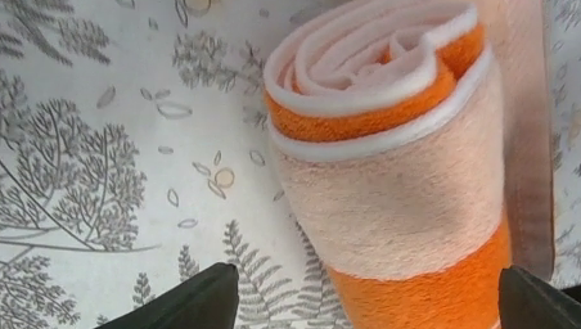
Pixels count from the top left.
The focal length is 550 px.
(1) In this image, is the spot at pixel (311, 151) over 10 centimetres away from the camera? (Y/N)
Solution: Y
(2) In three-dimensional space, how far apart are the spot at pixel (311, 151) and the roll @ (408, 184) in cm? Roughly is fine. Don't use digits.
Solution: Three centimetres
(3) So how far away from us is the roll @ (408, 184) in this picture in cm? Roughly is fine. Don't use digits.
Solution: Fifteen centimetres
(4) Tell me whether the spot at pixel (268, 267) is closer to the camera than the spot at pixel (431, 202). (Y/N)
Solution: N
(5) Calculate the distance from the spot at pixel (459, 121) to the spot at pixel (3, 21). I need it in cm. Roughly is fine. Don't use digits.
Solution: Thirteen centimetres
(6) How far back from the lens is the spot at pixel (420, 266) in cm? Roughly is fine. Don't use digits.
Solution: Seventeen centimetres
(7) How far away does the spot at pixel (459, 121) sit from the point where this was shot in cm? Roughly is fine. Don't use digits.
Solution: Fifteen centimetres
